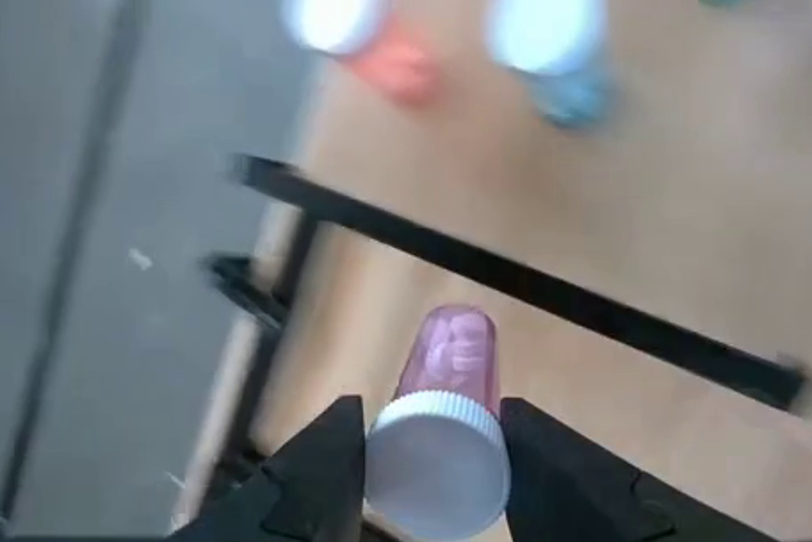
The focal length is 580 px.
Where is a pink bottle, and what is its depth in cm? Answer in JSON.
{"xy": [438, 471], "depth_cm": 10.0}
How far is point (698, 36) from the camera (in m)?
0.313
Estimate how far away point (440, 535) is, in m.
0.103
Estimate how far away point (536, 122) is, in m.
0.353
